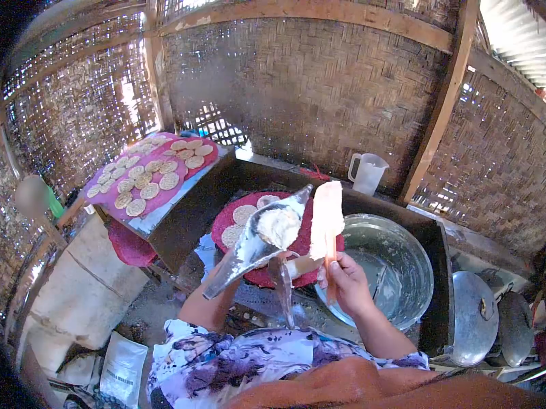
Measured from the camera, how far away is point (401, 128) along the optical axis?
26.06 inches

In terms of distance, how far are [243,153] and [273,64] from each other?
0.512 meters

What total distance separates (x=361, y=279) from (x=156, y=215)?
0.604m

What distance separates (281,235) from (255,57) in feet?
2.675

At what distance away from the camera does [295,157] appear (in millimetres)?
1023

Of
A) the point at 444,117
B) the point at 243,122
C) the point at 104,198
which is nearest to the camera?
the point at 444,117

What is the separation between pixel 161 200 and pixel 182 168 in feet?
0.521

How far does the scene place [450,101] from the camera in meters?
0.424

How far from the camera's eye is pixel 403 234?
2.133 feet

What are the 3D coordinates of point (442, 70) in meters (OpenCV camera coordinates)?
(0.558, -0.466, 0.420)

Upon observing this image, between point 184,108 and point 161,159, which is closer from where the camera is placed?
point 161,159

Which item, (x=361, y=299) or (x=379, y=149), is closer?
(x=361, y=299)

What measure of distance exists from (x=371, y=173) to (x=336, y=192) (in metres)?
0.615

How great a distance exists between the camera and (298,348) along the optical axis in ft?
0.941

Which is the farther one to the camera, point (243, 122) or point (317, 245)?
point (243, 122)

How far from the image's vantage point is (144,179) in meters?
0.705

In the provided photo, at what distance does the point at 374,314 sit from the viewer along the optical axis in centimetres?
28.6

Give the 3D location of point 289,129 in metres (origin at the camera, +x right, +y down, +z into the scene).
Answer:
(0.074, -0.347, 0.924)

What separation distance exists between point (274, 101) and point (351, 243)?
695mm

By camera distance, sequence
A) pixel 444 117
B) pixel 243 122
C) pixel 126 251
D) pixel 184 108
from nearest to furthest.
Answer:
pixel 444 117 → pixel 126 251 → pixel 243 122 → pixel 184 108

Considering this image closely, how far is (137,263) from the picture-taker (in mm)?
771

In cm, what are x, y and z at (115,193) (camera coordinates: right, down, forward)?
(-61.5, -4.3, 64.5)

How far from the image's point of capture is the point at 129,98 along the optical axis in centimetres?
94.0
